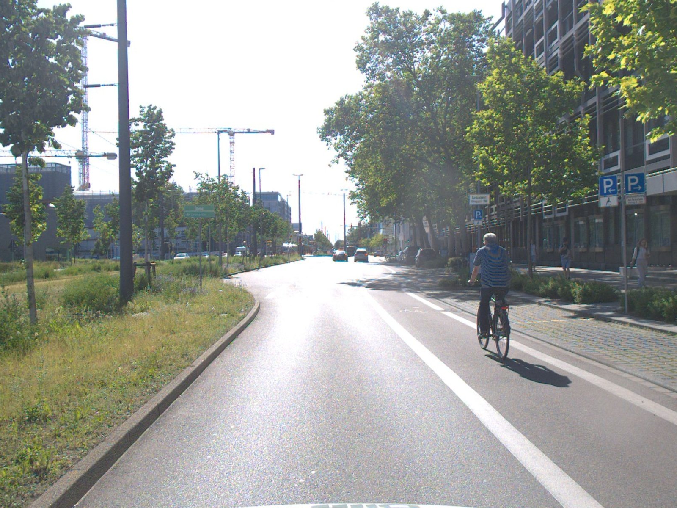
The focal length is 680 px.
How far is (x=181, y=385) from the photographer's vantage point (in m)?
7.39

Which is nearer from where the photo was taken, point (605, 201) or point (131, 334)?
point (131, 334)

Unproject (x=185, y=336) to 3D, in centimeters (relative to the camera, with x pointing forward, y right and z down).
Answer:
(1139, -256, 132)

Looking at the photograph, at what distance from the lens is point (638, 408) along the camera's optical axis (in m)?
6.77

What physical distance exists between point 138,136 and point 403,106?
935 inches

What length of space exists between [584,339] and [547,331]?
1423 mm

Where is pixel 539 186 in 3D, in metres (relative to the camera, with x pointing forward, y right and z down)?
(23.20, 6.81, -2.16)

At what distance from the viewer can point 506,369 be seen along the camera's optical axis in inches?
351

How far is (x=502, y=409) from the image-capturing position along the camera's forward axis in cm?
674

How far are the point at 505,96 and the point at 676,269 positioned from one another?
9.03 metres

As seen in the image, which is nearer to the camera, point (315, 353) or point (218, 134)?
point (315, 353)

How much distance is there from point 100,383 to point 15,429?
2.29 meters

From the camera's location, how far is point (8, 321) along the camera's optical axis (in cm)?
1043

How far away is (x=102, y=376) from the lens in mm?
7733

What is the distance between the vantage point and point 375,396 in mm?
7415

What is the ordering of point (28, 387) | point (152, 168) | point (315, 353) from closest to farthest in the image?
1. point (28, 387)
2. point (315, 353)
3. point (152, 168)

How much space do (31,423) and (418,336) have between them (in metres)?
7.96

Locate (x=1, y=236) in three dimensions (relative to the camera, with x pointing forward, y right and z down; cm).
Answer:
(7850, -3902, -192)

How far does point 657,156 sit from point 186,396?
2604 cm

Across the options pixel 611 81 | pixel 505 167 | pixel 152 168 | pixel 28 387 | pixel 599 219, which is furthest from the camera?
pixel 599 219

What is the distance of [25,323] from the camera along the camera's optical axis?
34.0 feet

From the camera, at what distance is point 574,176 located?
963 inches
